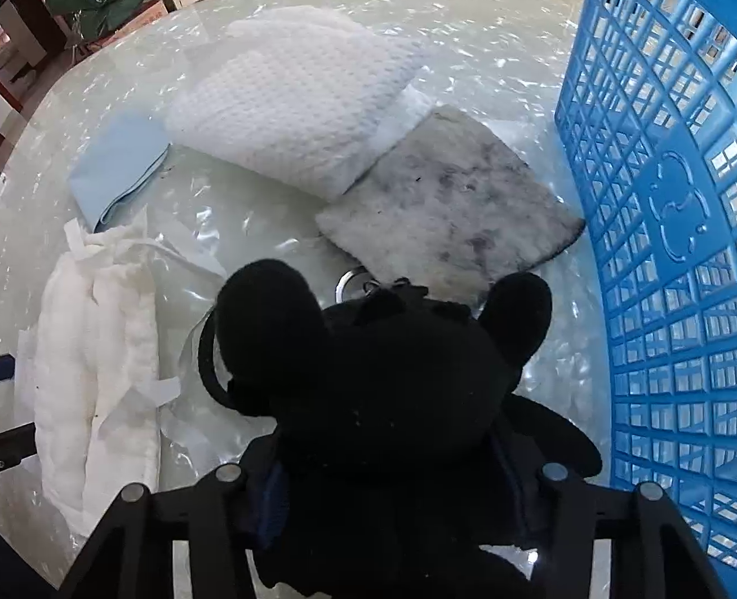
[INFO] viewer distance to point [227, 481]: 6.5 centimeters
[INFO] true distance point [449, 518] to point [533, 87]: 29.0 centimeters
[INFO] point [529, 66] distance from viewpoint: 22.4 centimeters
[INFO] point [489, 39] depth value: 23.5 centimeters
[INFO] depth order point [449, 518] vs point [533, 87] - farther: Point [533, 87]
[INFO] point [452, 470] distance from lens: 8.4 centimeters
